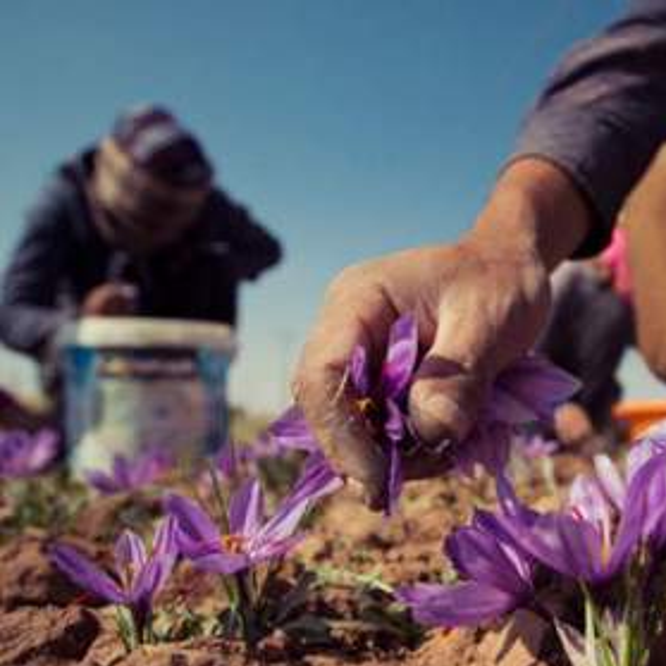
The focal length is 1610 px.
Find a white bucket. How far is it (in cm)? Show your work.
Location: (144, 387)
Opposite edges: (65, 402), (225, 373)
Size in pixels = sqrt((225 - 65)^2 + (402 - 373)^2) = 163 px
True size: about 28.0 cm
Depth = focal length * true size / size in pixels = 1610 * 28.0 / 163 = 276.6 cm
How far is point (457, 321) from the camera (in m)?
1.20
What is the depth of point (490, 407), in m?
1.20
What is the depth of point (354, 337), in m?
1.15
